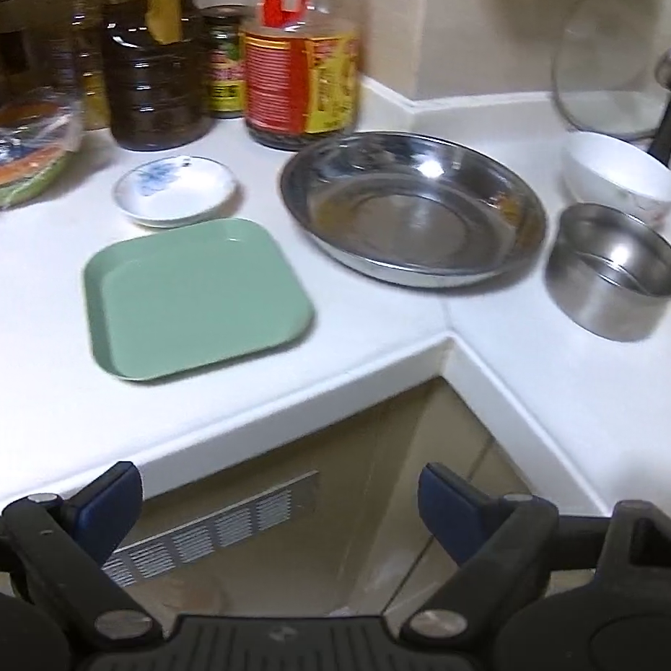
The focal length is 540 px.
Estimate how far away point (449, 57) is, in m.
0.458
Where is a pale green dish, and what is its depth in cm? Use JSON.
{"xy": [193, 297], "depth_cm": 36.7}
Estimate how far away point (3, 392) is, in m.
0.314
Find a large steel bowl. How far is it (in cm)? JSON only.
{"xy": [409, 209], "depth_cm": 43.8}
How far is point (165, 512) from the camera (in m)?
0.370
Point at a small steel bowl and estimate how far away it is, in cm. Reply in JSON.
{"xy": [610, 252], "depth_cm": 39.0}
